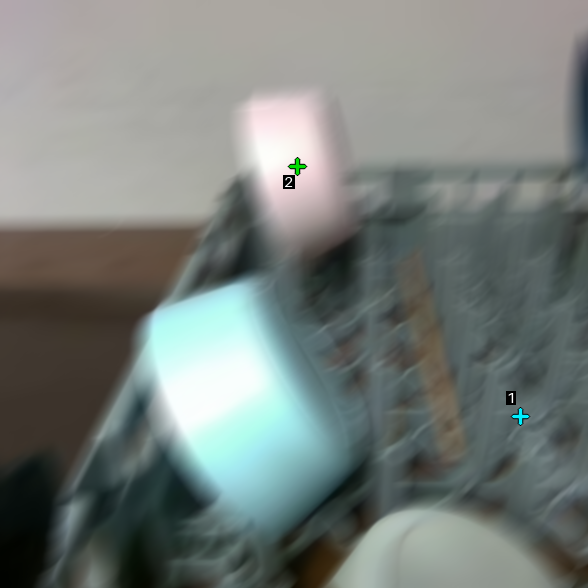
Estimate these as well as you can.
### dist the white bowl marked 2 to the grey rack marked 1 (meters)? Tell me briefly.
Going straight from the white bowl marked 2 to the grey rack marked 1 covers 0.201 m.

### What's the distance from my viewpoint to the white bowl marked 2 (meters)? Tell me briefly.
The estimated depth of the white bowl marked 2 from the camera is 0.318 m.

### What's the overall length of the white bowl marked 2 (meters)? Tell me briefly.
Lengthwise, the white bowl marked 2 comes in at around 0.102 m.

